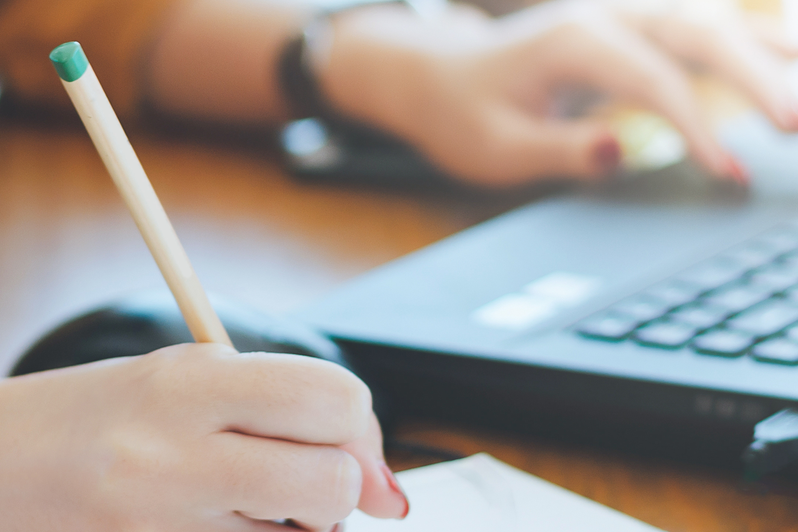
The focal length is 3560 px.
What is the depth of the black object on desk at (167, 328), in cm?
112.9
